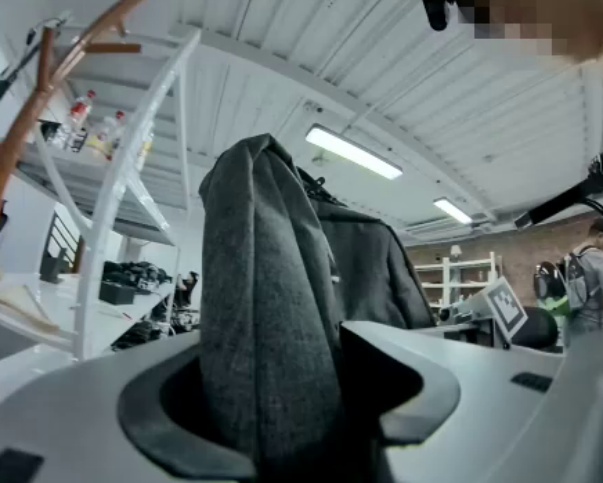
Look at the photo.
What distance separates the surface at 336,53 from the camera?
113 cm
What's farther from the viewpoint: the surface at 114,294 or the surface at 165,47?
the surface at 114,294
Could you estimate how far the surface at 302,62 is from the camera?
124 cm
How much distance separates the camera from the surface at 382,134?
167 cm
